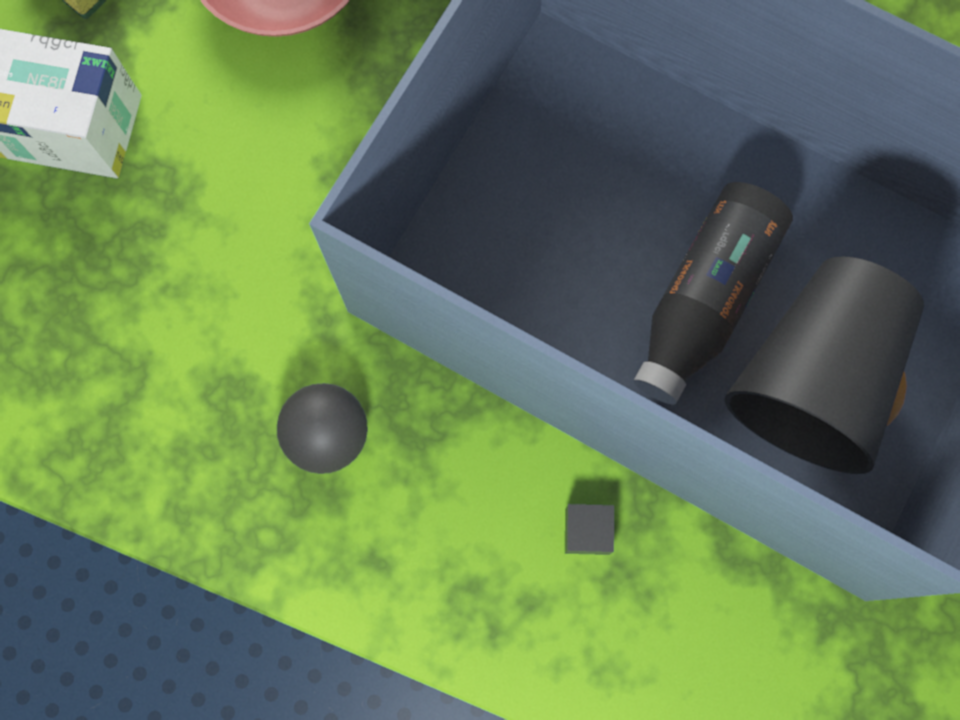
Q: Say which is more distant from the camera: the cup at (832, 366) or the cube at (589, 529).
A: cube
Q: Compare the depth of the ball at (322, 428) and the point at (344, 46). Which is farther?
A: point at (344, 46)
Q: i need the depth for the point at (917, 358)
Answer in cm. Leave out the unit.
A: 75.7
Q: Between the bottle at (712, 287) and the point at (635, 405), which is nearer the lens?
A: point at (635, 405)
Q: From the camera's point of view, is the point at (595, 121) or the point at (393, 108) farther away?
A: point at (595, 121)
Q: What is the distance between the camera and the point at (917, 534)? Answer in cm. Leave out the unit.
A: 67.8
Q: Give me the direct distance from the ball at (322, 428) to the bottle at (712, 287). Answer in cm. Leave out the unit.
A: 25.5
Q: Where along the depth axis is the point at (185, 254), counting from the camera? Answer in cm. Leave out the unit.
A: 78.1
